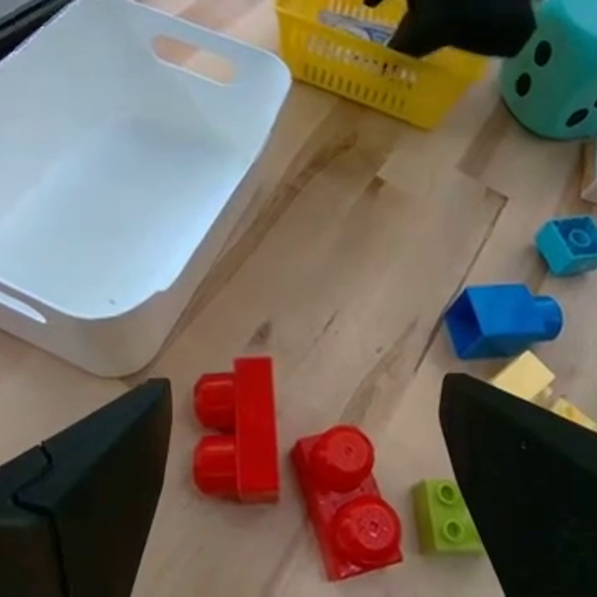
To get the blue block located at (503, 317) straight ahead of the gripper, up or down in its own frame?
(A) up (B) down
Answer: B
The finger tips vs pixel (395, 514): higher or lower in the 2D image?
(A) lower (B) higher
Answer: B
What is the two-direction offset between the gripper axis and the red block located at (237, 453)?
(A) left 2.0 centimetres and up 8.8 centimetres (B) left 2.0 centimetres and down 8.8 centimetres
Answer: B
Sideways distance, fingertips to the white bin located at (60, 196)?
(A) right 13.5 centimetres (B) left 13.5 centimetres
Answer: B
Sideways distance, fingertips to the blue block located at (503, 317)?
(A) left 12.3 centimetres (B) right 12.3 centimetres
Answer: B
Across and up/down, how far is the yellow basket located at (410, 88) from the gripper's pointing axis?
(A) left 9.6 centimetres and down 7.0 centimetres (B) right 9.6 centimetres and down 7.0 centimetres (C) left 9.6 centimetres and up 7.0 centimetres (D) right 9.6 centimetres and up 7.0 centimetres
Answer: D
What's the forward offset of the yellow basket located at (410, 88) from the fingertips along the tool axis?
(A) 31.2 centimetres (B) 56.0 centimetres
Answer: A
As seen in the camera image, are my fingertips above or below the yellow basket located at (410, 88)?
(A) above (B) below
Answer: B
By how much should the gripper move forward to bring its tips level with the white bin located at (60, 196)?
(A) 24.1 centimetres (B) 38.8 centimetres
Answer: A
